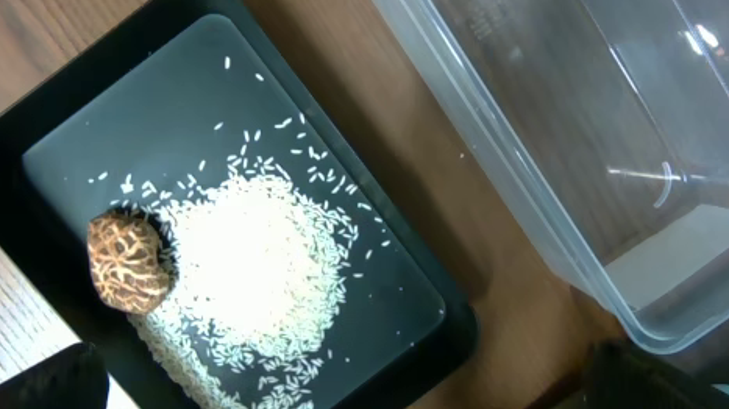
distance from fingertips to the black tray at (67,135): 28.5 centimetres
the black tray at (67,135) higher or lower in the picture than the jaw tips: higher
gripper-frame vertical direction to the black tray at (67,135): down
